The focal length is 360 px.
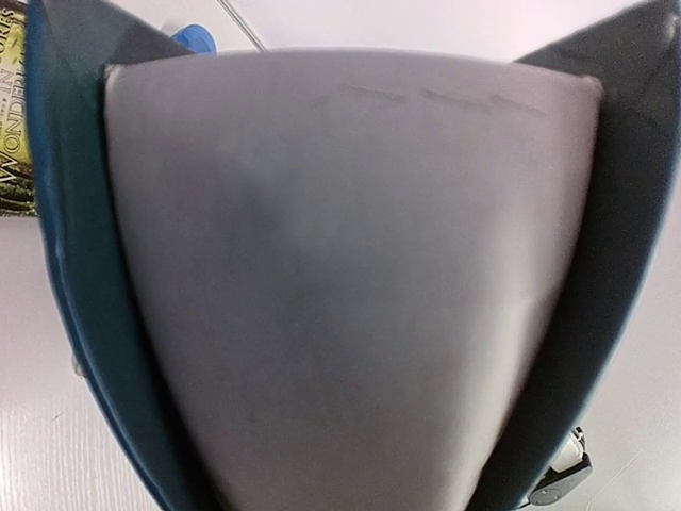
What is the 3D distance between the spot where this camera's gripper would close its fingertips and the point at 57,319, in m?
0.211

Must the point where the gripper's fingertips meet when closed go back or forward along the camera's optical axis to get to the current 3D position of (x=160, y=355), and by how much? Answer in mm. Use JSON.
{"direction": "back", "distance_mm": 34}

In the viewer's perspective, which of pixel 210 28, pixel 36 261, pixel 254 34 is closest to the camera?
pixel 36 261

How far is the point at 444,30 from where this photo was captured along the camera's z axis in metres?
0.488

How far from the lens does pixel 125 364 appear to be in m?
0.054

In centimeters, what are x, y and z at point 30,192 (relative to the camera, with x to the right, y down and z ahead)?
(-19.1, -3.6, 17.3)

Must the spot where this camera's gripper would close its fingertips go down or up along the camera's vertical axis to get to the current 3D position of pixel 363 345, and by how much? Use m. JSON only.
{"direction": "up", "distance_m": 0.037}

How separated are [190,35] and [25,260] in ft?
0.828

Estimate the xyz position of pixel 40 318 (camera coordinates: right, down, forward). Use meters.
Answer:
(-0.190, 0.046, 0.182)

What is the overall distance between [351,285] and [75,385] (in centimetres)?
25.0

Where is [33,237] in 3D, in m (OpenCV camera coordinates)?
(-0.196, -0.007, 0.183)

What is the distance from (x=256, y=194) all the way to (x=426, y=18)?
567mm

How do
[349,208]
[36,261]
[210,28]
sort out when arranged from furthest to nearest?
1. [210,28]
2. [36,261]
3. [349,208]

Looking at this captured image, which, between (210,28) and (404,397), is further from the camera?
(210,28)

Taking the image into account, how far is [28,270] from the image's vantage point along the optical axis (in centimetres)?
17.7

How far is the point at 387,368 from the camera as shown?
0.053m

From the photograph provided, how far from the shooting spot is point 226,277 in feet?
0.170

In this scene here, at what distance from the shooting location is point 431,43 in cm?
51.9

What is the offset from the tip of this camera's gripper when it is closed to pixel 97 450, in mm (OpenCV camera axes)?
(-172, 96, 105)

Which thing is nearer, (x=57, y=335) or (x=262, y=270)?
(x=262, y=270)

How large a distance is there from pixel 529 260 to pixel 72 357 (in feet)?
0.880

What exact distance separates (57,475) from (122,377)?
0.227 meters

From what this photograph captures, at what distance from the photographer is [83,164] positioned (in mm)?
45

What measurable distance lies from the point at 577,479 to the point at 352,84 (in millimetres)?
653

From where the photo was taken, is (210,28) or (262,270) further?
(210,28)

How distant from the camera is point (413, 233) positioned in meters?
0.047

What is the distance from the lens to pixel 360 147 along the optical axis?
0.147 feet
